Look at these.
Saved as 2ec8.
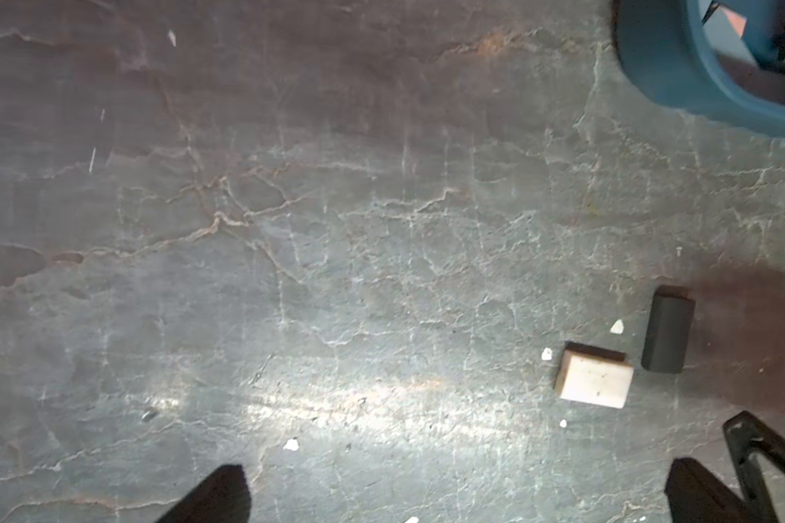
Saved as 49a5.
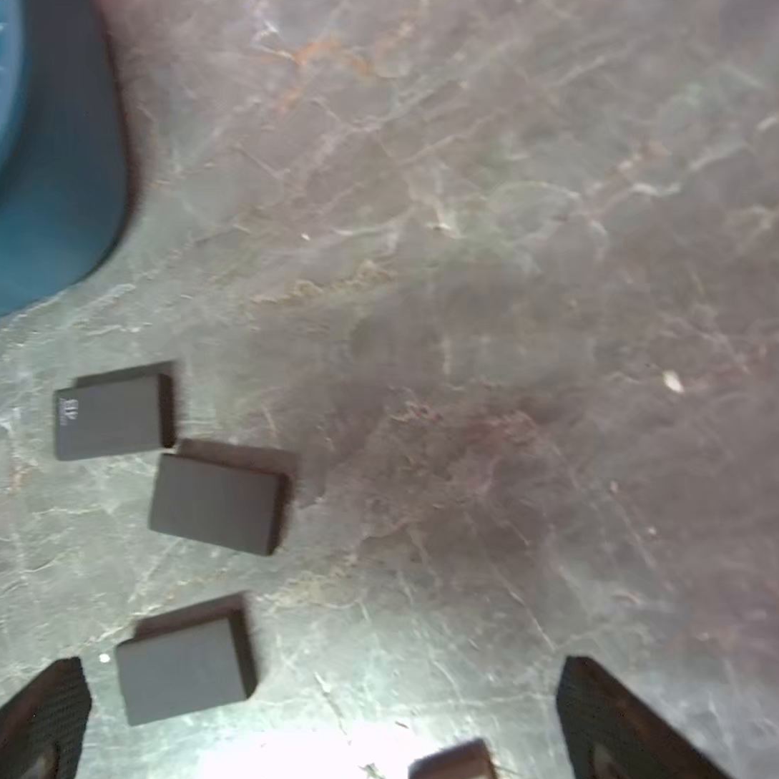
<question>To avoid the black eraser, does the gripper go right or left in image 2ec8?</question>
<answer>Left</answer>
